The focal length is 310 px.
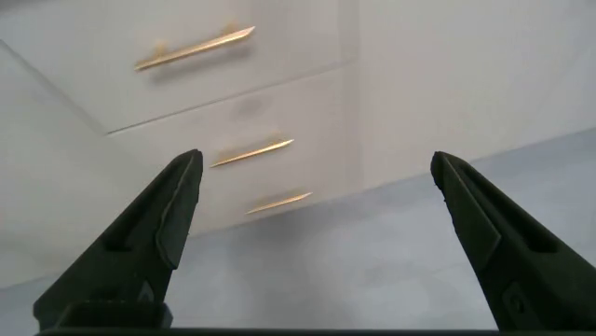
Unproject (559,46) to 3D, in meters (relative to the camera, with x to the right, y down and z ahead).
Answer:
(0.498, -0.229, 0.574)

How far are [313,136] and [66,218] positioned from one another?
1.852 ft

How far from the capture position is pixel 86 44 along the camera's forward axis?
1.171 feet

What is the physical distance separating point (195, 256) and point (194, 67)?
27.47 inches

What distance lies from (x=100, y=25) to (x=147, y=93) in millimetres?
106

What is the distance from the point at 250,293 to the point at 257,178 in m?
0.382

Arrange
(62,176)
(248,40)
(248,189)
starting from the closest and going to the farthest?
(248,40) → (62,176) → (248,189)

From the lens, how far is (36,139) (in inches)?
17.94

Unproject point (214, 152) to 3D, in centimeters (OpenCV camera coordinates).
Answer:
(-15.5, -2.7, 57.6)

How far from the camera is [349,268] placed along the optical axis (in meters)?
0.865

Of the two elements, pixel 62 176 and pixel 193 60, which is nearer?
pixel 193 60

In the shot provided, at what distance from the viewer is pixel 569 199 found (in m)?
0.874

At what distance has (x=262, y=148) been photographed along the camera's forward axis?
23.53 inches

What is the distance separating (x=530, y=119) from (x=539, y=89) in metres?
0.122

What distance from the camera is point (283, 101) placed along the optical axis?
1.683 feet

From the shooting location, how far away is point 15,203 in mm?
573

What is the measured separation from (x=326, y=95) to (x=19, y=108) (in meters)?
0.443

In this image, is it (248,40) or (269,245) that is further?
(269,245)

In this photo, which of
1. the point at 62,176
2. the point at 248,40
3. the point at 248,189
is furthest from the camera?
the point at 248,189

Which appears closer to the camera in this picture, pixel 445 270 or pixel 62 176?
pixel 62 176

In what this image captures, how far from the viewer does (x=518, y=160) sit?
939 millimetres

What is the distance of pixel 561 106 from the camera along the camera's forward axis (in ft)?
2.458

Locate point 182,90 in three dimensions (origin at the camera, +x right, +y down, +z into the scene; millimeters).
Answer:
(-166, -112, 442)
